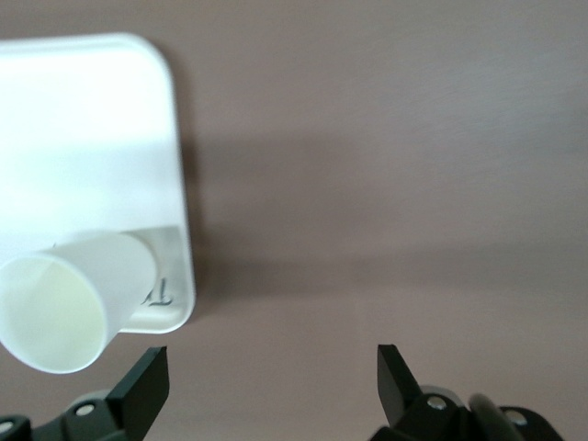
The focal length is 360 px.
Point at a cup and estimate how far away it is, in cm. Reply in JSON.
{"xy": [68, 296], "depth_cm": 24.6}
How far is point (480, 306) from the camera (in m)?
0.27
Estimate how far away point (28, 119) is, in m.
0.26
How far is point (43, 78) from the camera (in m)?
0.25
